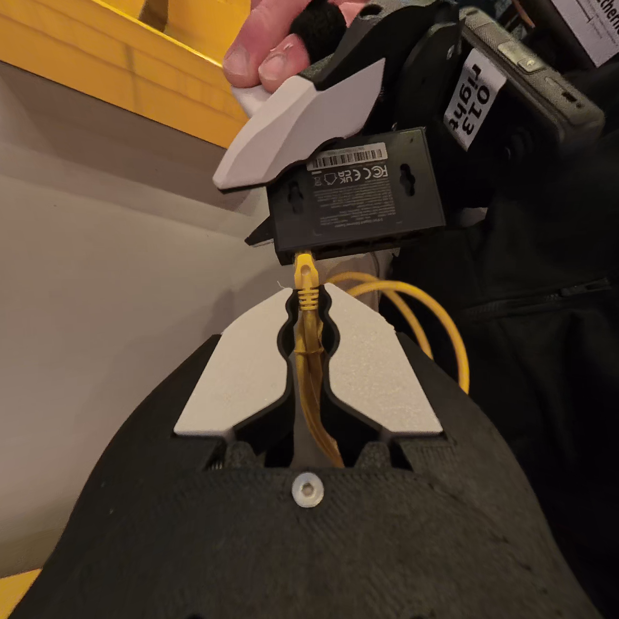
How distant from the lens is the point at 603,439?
0.722ft

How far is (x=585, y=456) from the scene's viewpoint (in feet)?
0.766

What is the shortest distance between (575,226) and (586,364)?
0.129 m

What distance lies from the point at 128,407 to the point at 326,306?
21.9 centimetres

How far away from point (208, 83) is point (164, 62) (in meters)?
0.040

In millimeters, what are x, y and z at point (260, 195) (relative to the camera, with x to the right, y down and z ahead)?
(-66, -154, 351)

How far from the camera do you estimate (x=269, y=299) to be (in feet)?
0.368

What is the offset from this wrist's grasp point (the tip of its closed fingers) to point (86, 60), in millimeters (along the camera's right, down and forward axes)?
(-217, -232, 110)

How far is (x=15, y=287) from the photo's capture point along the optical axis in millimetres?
218

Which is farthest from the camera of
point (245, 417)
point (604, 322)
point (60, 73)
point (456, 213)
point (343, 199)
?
point (456, 213)

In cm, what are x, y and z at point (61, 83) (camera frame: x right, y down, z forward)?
(-26.4, -24.1, 27.6)

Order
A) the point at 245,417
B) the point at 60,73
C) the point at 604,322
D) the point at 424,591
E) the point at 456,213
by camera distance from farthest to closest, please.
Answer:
the point at 456,213 > the point at 60,73 > the point at 604,322 > the point at 245,417 > the point at 424,591

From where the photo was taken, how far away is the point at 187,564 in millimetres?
40

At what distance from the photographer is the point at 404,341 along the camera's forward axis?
9.0 centimetres

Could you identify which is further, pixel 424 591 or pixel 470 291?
pixel 470 291

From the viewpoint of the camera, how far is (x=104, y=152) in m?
0.279

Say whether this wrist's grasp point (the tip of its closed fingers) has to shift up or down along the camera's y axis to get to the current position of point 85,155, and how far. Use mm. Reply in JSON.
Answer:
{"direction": "up", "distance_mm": 150}

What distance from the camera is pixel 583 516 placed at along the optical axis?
0.248 meters

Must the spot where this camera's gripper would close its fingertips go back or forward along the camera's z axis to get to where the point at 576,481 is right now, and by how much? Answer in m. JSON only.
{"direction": "forward", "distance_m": 0.102}

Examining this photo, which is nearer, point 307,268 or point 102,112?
point 307,268

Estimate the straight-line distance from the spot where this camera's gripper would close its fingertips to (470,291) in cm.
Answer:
22.1

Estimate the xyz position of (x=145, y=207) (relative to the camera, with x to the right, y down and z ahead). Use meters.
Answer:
(-0.178, -0.111, 0.281)

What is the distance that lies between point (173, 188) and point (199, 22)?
271 millimetres

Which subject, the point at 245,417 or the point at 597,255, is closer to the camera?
the point at 245,417

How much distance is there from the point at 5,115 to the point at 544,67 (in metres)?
0.429

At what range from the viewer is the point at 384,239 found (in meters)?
0.137

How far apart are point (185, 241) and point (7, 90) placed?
0.703 ft
